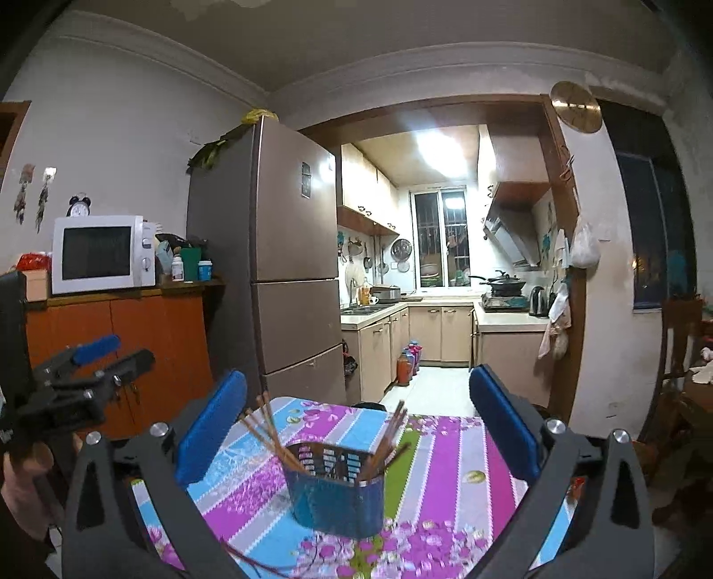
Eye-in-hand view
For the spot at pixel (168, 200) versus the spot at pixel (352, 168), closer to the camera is the spot at pixel (168, 200).
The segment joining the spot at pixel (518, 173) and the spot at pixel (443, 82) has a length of 0.72 m.
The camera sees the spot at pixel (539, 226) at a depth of 1.74 m.
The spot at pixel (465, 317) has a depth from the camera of 2.89 m.
